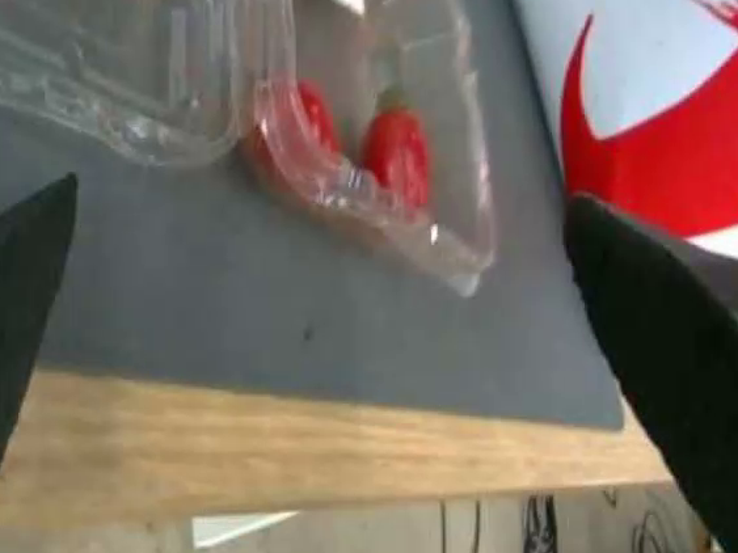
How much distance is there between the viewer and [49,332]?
0.372ft

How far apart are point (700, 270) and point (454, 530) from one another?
5.095 ft

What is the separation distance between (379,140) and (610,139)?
0.19 meters

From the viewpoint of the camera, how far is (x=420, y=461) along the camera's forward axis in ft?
0.69

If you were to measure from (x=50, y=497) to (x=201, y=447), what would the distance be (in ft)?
0.11

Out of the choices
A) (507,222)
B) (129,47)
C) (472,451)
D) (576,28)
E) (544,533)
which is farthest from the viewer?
(544,533)

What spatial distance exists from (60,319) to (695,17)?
307 millimetres

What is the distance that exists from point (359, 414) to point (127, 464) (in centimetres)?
7.8

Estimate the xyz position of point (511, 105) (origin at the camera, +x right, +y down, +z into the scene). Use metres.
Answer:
(0.076, -0.070, 0.356)

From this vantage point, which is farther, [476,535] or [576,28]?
[476,535]

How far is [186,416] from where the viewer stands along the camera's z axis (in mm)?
136

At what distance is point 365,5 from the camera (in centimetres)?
24.6

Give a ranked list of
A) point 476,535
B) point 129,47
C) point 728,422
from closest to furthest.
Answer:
point 728,422 < point 129,47 < point 476,535

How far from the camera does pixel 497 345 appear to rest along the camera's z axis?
269 mm

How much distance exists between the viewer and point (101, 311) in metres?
0.12

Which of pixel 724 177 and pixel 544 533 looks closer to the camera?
pixel 724 177

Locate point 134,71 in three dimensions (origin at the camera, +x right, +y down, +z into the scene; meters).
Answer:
(-0.056, -0.037, 0.143)

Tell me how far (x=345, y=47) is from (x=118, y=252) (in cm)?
12.2

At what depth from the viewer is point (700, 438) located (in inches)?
4.01

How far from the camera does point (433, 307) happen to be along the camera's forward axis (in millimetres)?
235

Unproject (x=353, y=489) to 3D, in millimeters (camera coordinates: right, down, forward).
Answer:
(-5, 44, 180)

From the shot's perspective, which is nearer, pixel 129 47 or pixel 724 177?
pixel 129 47

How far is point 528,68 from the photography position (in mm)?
400
